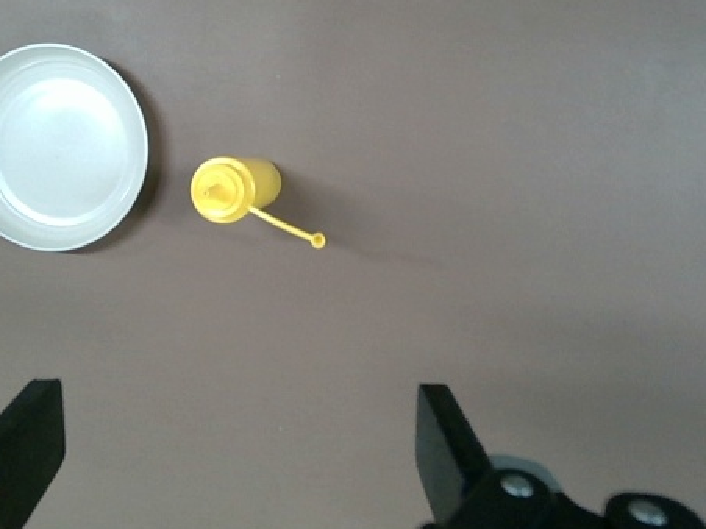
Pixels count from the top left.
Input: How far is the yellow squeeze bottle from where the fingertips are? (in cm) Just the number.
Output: 27.1
